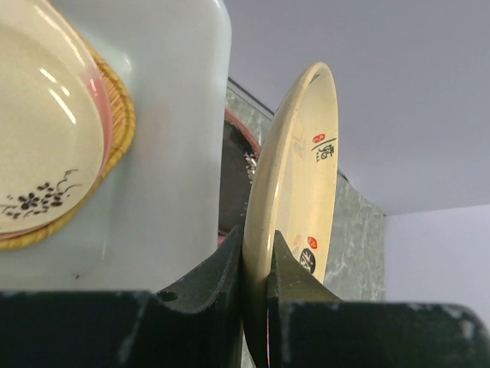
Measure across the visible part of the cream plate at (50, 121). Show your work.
Actual size ≈ 13.6 cm
Edge pixels: (51, 51), (51, 220)
Apparent size = 220 − 51 = 169 px
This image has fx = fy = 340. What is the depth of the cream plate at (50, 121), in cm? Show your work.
Depth = focal length × actual size / apparent size = 340 × 13.6 / 169 = 27.4 cm
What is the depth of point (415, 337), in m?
0.031
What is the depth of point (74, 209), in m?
0.279
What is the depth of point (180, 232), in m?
0.275
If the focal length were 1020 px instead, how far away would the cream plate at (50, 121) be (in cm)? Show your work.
Depth = focal length × actual size / apparent size = 1020 × 13.6 / 169 = 82.1 cm
